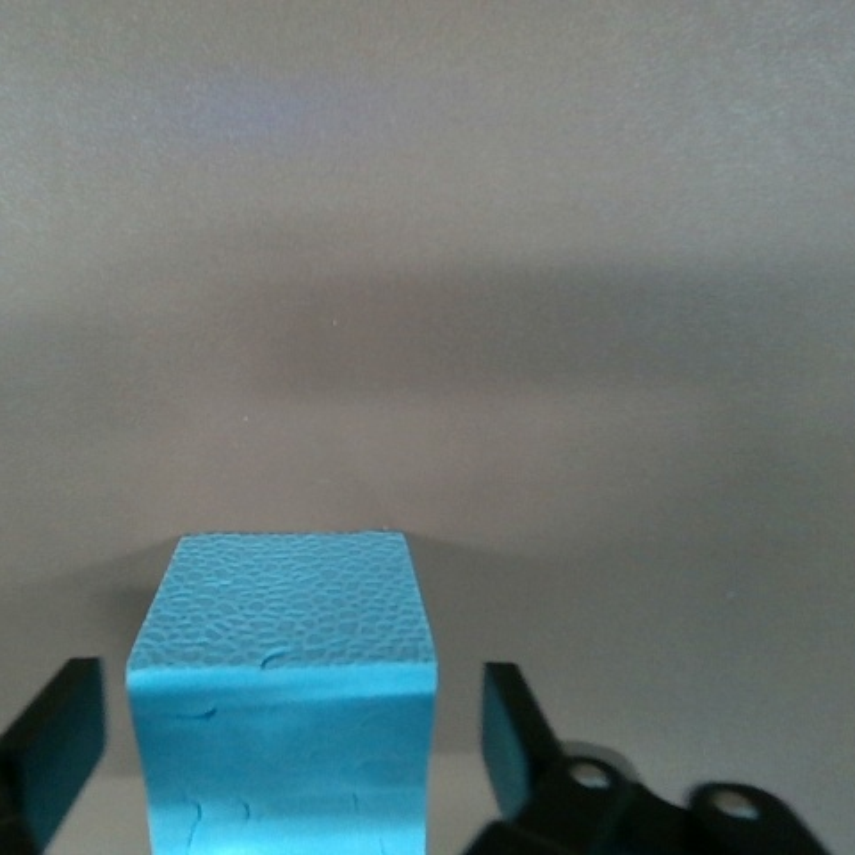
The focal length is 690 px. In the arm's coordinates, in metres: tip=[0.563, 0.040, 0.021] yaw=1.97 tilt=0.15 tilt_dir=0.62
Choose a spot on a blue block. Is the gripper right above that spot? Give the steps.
Blue block: at (282, 663)
Spot straight below the gripper: (299, 681)
Offset right in the picture ≈ -0.002 m
Offset up in the picture ≈ 0.023 m
Picture right, in the arm's axes = (cos(yaw), sin(yaw)) = (cos(1.97), sin(1.97)) = (-0.389, 0.921)
Picture up, in the arm's axes = (-sin(yaw), cos(yaw)) = (-0.921, -0.389)
Move = offset right × picture right + offset up × picture up = -0.002 × (-0.389, 0.921) + 0.023 × (-0.921, -0.389) = (-0.020, -0.011) m
Goal = tip + move = (0.563, 0.040) + (-0.020, -0.011) = (0.543, 0.029) m
Distance to move = √((-0.020)² + (-0.011)²) = 0.023 m
Lined up (within 0.02 m)? 0.023 ≥ 0.02, so no
